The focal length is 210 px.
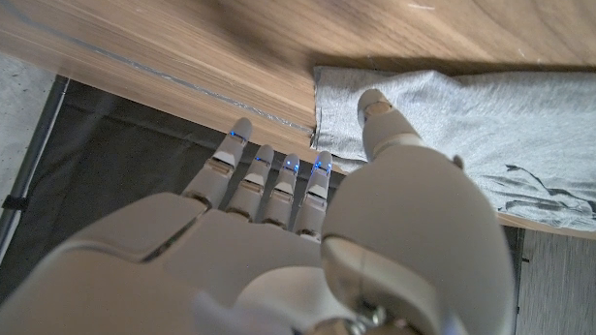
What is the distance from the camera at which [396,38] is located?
145 mm

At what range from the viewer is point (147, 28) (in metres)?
0.20

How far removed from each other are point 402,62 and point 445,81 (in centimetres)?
3.2

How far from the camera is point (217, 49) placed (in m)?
0.21

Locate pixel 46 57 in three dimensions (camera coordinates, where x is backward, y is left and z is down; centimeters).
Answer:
(-35.9, 43.4, -17.5)

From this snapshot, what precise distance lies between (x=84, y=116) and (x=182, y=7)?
1.639 feet

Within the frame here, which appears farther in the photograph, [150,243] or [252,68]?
[252,68]

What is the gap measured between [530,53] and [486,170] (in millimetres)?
223

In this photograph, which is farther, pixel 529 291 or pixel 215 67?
pixel 529 291

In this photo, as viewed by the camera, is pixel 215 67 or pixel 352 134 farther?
pixel 352 134

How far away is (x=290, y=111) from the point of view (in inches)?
12.25

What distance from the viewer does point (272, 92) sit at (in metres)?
0.27

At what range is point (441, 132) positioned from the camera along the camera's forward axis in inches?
9.20

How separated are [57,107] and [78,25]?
0.36 m

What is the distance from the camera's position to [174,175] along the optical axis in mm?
530

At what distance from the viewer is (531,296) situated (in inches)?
61.01

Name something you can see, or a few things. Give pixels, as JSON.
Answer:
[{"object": "grey fabric", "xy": [489, 127]}]

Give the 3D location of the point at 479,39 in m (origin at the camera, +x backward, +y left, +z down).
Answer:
(-0.132, -0.107, -0.070)
